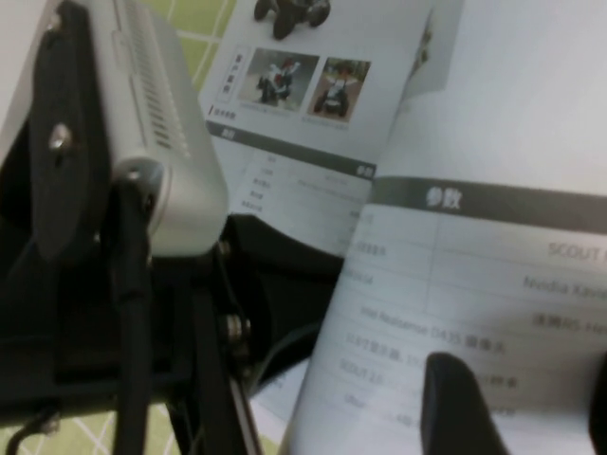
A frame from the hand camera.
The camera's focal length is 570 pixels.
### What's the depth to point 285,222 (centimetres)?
27.5 cm

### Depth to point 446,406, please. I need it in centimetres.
9.3 cm

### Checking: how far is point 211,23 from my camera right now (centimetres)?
33.1 cm

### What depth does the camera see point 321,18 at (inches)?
11.1 in

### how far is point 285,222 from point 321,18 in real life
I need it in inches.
4.0 in

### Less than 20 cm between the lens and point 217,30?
no

